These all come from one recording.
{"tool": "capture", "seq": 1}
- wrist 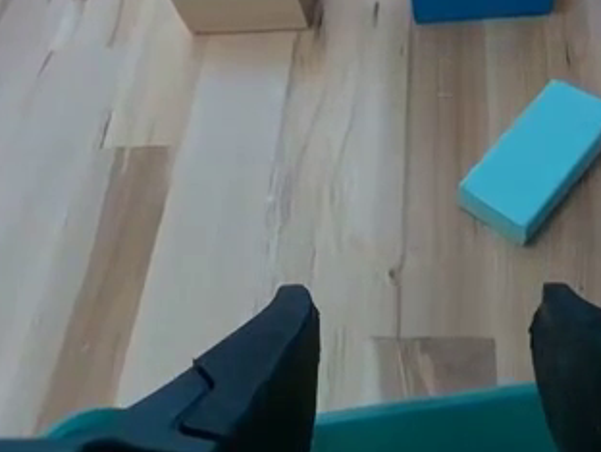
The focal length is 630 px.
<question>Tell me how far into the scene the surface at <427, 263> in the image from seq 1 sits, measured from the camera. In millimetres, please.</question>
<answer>Roughly 220 mm</answer>
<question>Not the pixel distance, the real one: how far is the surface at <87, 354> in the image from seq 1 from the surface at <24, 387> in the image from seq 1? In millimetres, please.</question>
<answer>Roughly 25 mm</answer>
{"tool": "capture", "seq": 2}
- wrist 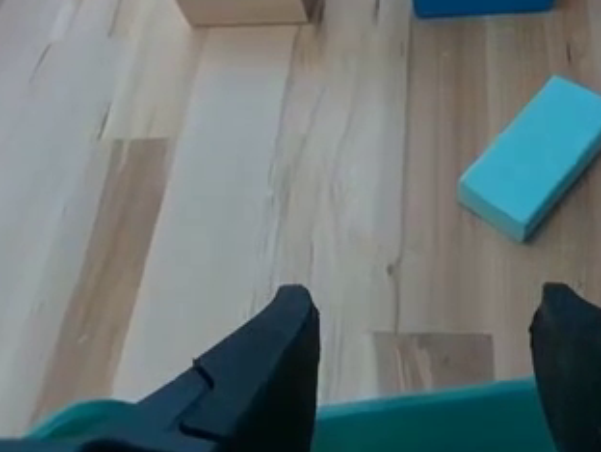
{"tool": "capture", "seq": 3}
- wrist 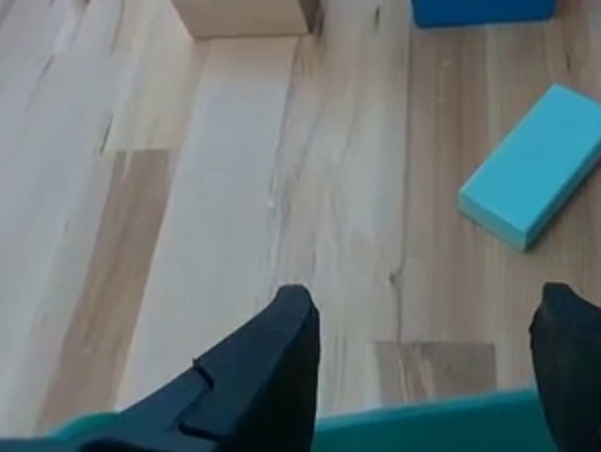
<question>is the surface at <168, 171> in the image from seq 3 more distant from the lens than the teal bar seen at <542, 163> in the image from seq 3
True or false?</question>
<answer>True</answer>
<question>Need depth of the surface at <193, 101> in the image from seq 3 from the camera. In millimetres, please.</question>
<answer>Roughly 289 mm</answer>
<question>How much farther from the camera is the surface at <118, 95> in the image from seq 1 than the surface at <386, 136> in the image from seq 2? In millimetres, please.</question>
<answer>50 mm</answer>
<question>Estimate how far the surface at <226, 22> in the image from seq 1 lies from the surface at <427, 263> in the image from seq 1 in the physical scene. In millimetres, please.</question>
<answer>Roughly 153 mm</answer>
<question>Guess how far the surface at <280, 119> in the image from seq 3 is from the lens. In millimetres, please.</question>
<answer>Roughly 271 mm</answer>
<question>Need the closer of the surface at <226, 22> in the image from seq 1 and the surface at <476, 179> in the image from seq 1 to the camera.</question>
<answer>The surface at <476, 179> in the image from seq 1</answer>
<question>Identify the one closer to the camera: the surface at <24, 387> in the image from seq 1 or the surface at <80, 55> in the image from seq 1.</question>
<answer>The surface at <24, 387> in the image from seq 1</answer>
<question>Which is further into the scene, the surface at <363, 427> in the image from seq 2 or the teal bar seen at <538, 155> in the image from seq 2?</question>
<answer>The teal bar seen at <538, 155> in the image from seq 2</answer>
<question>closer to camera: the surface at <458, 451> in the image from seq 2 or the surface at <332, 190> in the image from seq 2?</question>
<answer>The surface at <458, 451> in the image from seq 2</answer>
